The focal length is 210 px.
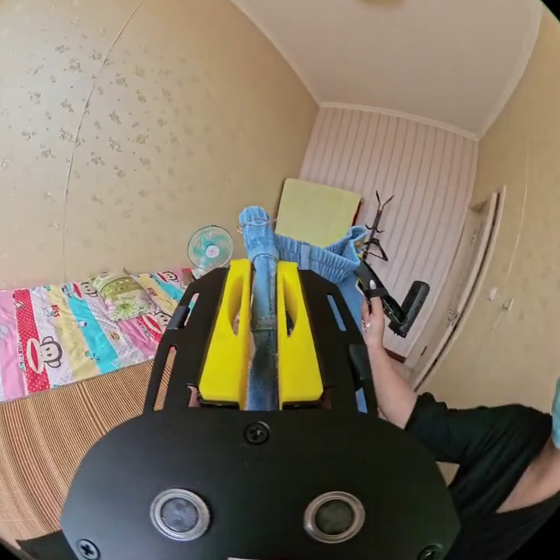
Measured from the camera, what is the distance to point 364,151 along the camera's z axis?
326.2 cm

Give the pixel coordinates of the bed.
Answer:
(36, 380)

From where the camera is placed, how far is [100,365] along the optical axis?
2.677ft

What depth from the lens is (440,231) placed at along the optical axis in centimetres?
298.9

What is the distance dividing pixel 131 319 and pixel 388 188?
3.971 meters

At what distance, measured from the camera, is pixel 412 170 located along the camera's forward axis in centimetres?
297.8

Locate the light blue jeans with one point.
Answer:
(264, 274)

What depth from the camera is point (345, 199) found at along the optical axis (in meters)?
3.203

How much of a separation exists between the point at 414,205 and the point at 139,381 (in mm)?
4129

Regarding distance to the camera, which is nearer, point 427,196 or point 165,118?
point 165,118

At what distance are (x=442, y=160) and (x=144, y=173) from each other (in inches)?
169.91

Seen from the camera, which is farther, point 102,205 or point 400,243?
point 400,243

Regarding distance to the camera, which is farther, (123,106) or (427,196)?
(427,196)

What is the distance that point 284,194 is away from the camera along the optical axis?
3.581 meters

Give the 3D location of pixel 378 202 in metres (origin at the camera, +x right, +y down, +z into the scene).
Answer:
(1.726, -1.327, 3.339)

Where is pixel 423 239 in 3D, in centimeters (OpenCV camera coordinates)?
(245.6, -65.7, 314.2)

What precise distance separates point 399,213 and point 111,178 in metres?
3.931

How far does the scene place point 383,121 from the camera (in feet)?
9.872

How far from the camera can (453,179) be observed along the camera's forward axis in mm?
2685
